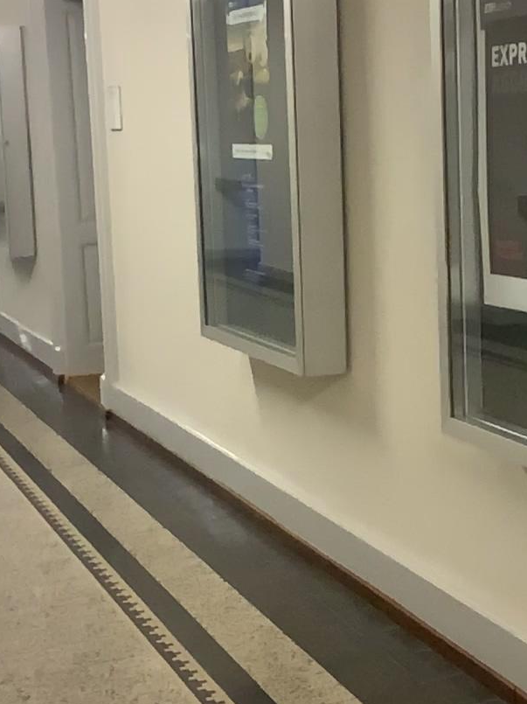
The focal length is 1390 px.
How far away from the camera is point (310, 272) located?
469 cm

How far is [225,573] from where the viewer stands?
195 inches

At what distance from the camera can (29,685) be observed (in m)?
4.00

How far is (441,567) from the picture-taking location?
403cm

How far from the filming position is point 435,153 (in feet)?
11.9

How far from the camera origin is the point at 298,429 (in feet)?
16.3

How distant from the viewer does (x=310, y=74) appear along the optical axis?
4.52m

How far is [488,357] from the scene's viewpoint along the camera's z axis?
141 inches
